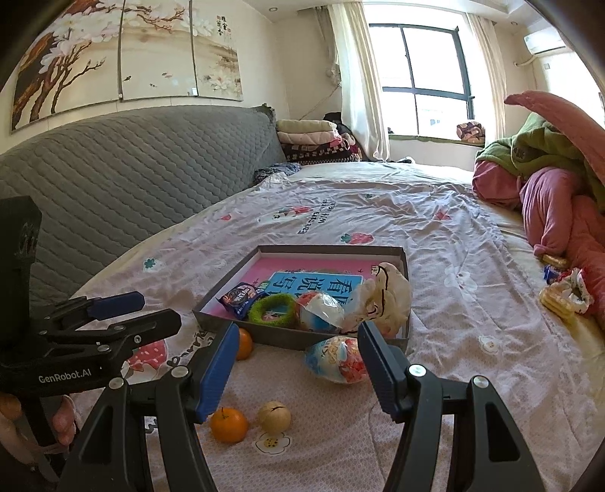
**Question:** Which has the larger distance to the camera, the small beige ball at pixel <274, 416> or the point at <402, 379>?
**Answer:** Looks like the small beige ball at pixel <274, 416>.

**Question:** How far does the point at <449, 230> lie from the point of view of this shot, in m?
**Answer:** Estimated at 0.482 m.

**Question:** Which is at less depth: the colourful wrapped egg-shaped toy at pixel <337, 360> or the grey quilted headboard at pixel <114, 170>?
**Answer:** The colourful wrapped egg-shaped toy, by the look of it.

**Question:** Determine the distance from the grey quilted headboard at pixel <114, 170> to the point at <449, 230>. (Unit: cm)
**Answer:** Estimated: 108.0 cm.

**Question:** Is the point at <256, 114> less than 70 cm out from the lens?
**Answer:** no

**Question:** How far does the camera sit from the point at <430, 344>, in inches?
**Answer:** Close to 9.5 in.

